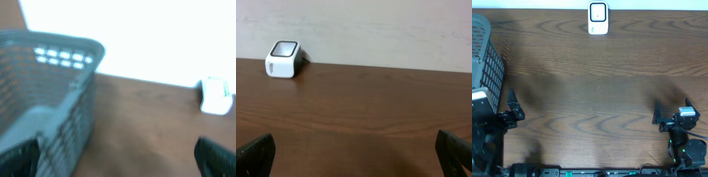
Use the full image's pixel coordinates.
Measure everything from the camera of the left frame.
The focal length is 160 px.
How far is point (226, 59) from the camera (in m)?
0.581
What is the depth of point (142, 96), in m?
0.634
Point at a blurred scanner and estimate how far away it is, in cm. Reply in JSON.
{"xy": [215, 96], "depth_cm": 53.7}
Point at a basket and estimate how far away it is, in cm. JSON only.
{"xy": [33, 98], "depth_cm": 50.9}
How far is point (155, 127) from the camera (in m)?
0.520
